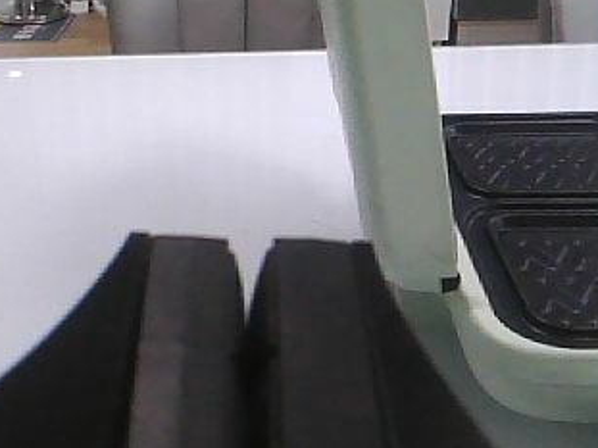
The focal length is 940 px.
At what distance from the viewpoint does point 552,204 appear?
0.485 m

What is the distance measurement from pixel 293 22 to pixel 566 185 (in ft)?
3.699

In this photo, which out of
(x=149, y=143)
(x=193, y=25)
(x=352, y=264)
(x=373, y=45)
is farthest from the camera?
(x=193, y=25)

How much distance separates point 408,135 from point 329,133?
0.405 m

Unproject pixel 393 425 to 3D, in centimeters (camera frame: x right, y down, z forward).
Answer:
(0.8, 1.7, 8.5)

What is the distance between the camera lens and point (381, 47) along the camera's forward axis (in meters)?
0.311

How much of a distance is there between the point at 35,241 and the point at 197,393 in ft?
1.673

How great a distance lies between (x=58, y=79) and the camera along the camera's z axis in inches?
33.68

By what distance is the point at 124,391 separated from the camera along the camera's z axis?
88mm

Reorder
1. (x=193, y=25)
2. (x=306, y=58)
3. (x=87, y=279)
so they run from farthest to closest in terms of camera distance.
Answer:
(x=193, y=25) → (x=306, y=58) → (x=87, y=279)

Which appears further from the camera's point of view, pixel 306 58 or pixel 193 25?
pixel 193 25

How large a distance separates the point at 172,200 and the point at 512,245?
0.832 ft

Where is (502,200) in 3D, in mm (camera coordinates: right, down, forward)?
(104, -12, 491)

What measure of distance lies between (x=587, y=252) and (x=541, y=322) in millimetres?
74

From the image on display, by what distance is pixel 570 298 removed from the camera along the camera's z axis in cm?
41.4

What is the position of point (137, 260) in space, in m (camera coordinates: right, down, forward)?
(-0.019, 0.004, 0.111)

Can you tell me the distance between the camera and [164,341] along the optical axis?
9.6cm

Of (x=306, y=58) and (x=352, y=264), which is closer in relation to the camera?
(x=352, y=264)

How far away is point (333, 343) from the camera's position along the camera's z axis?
9.6cm

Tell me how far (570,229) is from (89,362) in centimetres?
40.9

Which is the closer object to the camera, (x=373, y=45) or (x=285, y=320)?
(x=285, y=320)

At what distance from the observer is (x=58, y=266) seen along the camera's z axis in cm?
55.0

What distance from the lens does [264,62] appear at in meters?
0.896
